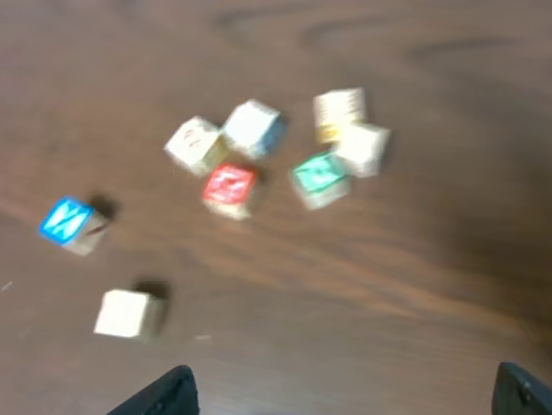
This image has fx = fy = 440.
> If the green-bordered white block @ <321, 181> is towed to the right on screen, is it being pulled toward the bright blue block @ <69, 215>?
No.
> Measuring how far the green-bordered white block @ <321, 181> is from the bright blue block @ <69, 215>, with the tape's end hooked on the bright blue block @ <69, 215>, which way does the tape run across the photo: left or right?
Right.
